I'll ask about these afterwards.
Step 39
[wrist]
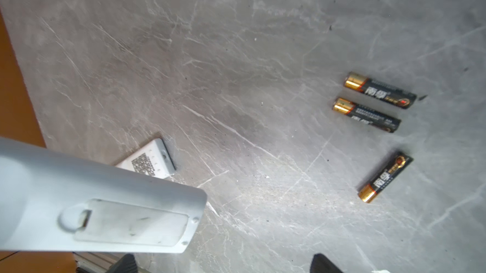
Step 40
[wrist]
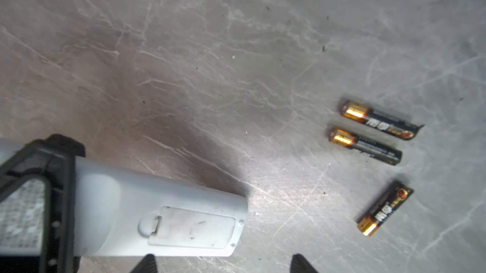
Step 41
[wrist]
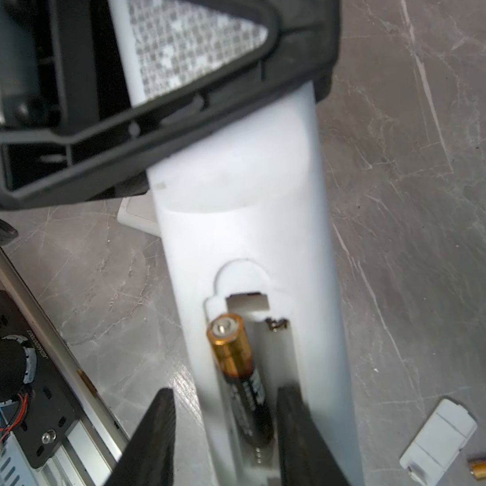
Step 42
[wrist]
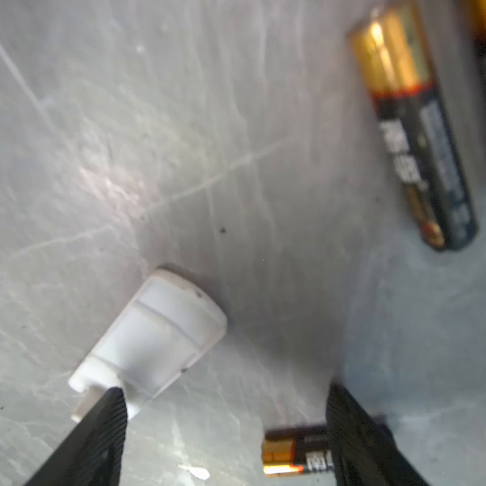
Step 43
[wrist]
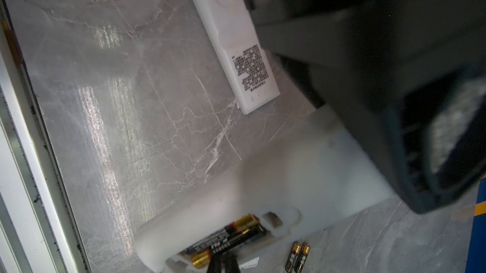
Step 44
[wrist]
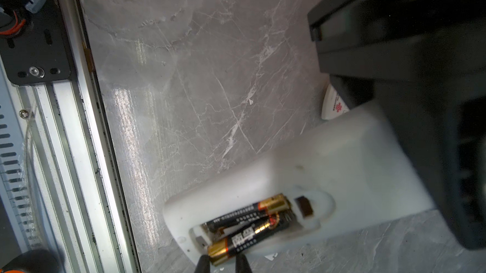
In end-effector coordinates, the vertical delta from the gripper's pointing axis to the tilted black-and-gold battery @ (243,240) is 1.5 cm up.
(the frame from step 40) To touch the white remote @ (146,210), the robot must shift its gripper 4.6 cm to the left, 1.3 cm up and 2.4 cm forward.
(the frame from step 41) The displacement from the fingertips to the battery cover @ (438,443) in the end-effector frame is 15.9 cm to the right, 14.8 cm down and 7.2 cm forward.
